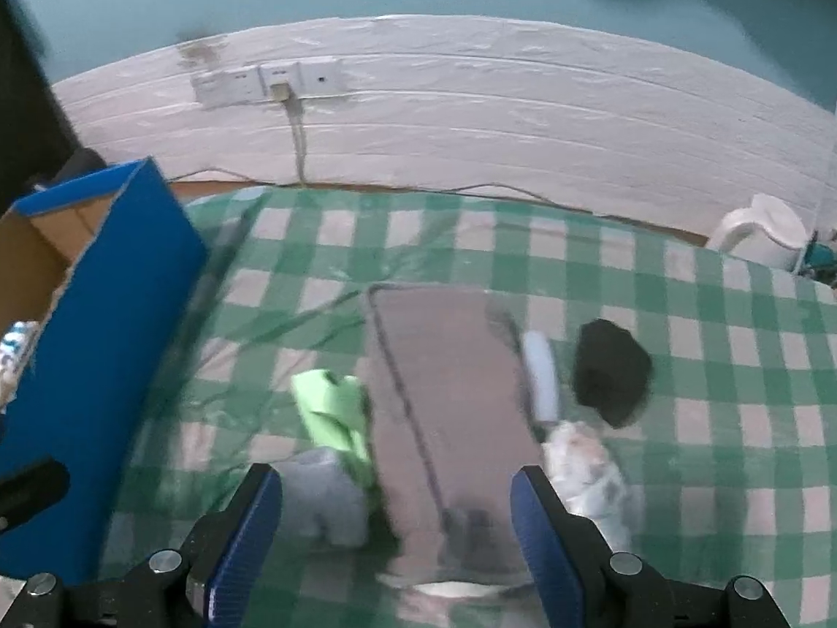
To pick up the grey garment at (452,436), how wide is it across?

9.1 cm

